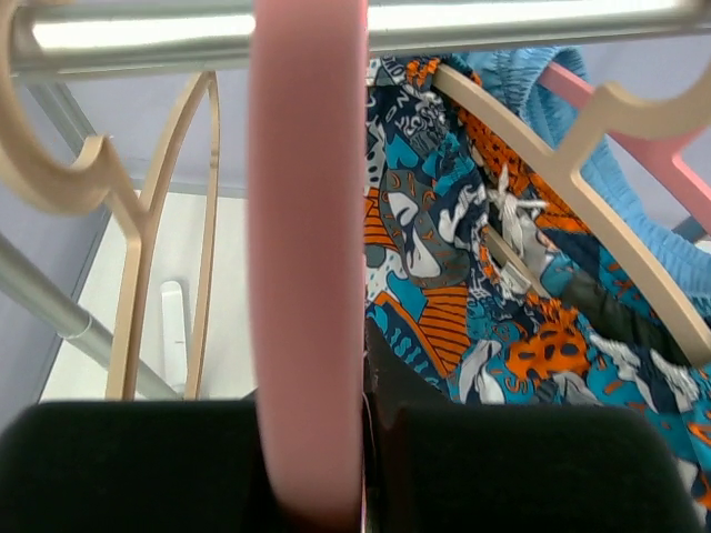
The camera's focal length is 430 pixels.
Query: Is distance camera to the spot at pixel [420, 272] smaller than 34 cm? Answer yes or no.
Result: no
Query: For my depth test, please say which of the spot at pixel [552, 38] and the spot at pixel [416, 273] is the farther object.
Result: spot at pixel [416, 273]
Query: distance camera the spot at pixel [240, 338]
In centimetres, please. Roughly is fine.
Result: 62
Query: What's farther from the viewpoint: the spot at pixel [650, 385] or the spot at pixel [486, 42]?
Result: spot at pixel [650, 385]
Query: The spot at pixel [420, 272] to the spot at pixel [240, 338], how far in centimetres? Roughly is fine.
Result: 30
